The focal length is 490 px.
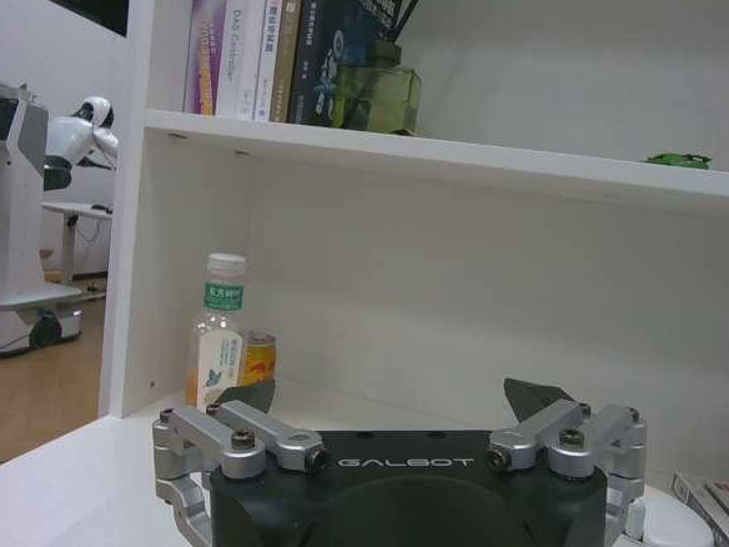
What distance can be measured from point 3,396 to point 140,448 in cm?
208.6

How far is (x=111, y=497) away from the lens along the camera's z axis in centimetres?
42.0

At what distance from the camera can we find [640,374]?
0.618 m

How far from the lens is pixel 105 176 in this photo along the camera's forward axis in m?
4.108

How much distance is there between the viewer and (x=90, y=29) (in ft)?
12.972

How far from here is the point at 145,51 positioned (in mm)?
501

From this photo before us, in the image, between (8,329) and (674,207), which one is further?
(8,329)

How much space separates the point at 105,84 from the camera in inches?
165.16

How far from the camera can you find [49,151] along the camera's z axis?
2.623 m

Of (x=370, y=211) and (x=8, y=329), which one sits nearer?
(x=370, y=211)

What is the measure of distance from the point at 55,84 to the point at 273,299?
4.092m

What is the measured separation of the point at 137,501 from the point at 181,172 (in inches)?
14.02

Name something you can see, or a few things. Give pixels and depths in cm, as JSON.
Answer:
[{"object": "bottle", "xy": [216, 345], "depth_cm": 51.9}]

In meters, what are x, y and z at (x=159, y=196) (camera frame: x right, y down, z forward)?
(-0.232, -0.087, 0.552)

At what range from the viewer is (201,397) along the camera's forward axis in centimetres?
52.4

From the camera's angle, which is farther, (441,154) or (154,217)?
(154,217)

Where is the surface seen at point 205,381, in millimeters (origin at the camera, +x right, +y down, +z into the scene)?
(-170, 115, 522)

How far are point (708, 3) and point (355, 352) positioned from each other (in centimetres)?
61.3
